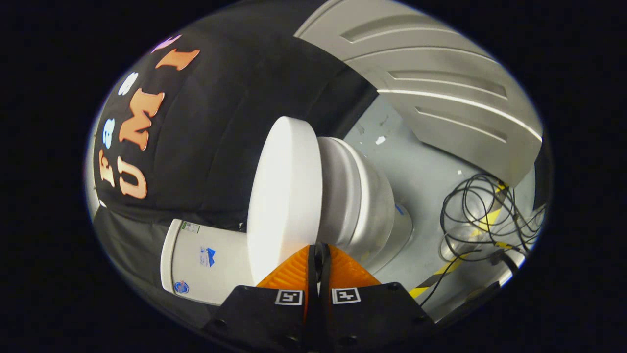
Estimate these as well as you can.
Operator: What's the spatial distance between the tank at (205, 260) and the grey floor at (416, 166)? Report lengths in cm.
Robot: Around 85.5 cm, point to point.
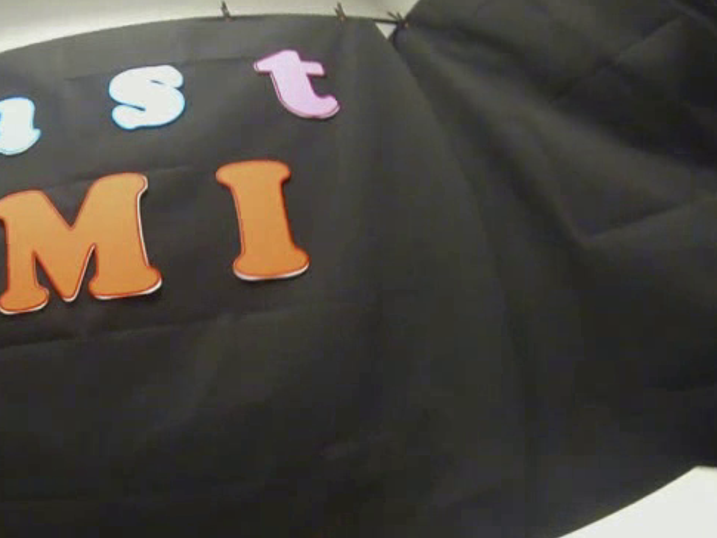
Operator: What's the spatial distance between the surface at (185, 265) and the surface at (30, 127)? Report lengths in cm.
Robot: Around 67.3 cm, point to point.
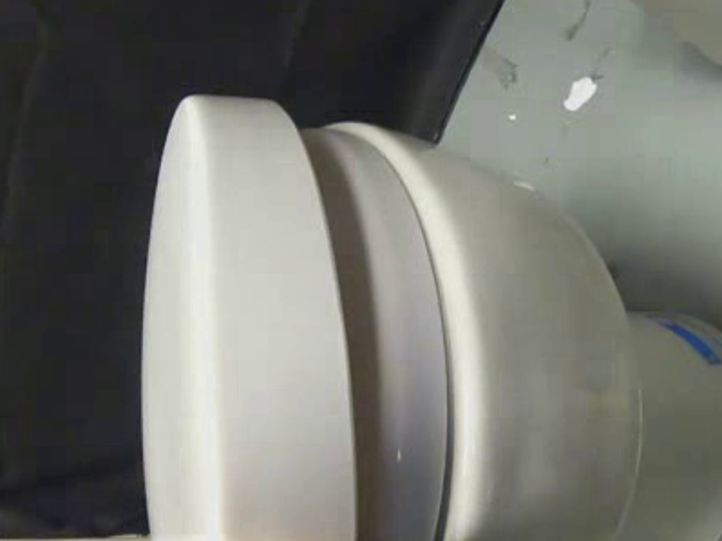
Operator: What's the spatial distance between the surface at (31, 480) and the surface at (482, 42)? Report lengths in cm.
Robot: Around 149.6 cm, point to point.
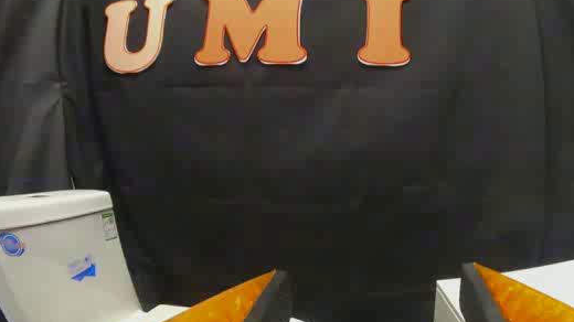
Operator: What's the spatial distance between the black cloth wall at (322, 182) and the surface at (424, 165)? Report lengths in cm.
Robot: Around 36.7 cm, point to point.
